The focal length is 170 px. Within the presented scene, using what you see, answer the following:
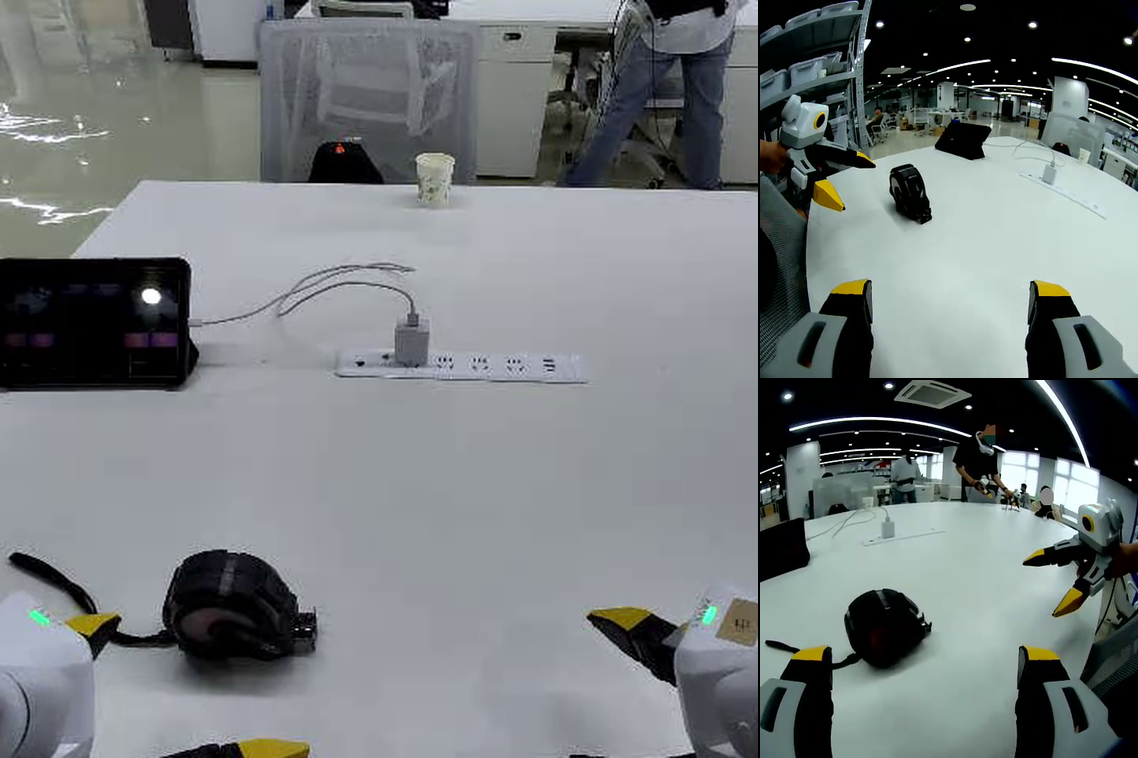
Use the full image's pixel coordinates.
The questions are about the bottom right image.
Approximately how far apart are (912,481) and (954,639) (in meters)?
2.983

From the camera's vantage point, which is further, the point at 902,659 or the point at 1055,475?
the point at 1055,475

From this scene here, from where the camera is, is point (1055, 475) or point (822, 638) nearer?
point (822, 638)

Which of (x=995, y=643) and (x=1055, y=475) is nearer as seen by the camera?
(x=995, y=643)

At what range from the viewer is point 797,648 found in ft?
0.491

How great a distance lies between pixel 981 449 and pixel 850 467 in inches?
232.89

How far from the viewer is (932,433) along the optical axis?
4052 mm

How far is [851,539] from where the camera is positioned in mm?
499

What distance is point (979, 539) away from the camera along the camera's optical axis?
1.974ft

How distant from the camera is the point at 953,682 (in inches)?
6.86

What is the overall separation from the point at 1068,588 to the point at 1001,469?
660.2 cm

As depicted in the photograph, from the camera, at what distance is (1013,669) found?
0.631ft

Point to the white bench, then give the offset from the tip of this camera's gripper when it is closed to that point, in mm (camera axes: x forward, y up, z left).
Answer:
[982,577], offset (270, 41, -88)

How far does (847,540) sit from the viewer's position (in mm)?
490

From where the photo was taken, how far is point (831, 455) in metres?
3.889

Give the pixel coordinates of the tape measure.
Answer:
[882, 625]

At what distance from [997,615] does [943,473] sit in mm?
6868

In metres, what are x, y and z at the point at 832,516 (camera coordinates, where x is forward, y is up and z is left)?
(0.784, 0.324, 0.693)

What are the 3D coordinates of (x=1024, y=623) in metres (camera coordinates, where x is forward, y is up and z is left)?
(0.268, -0.097, -0.138)
